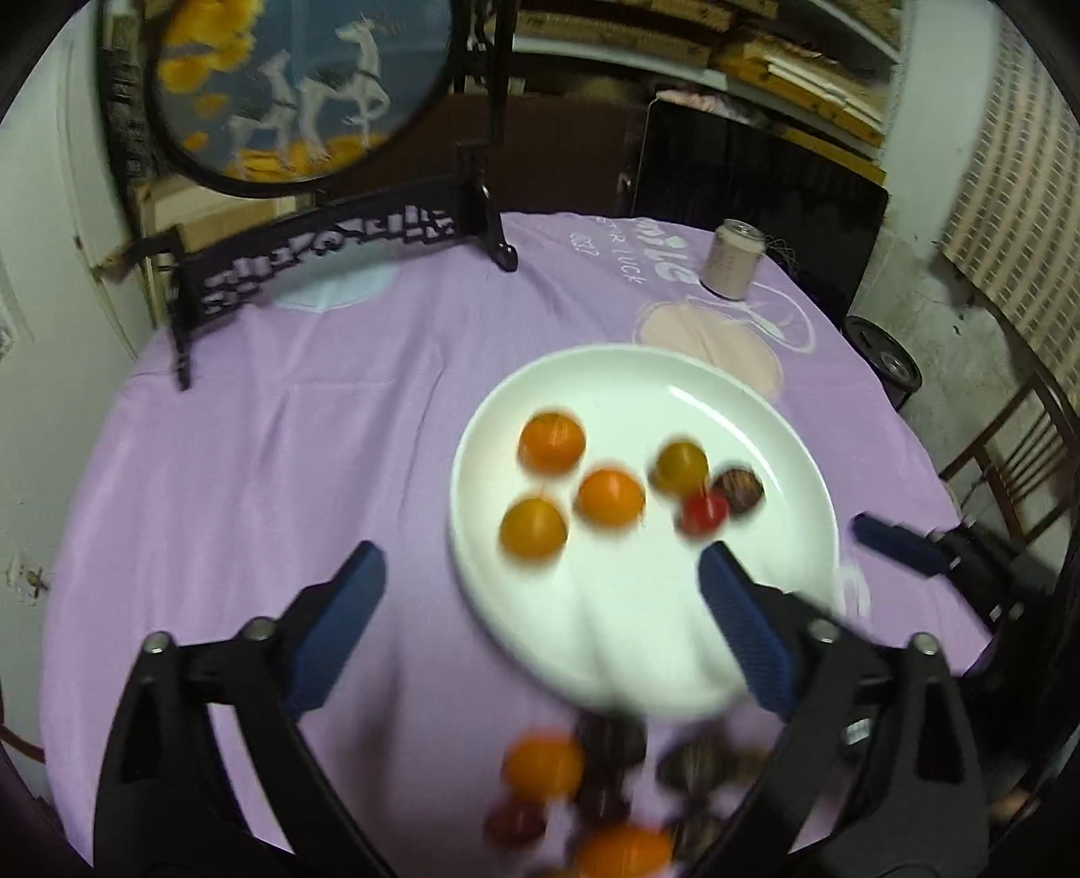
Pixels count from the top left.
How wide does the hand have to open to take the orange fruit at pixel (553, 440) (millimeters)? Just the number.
40

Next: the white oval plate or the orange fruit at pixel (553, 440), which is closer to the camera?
white oval plate

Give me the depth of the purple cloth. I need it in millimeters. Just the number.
279

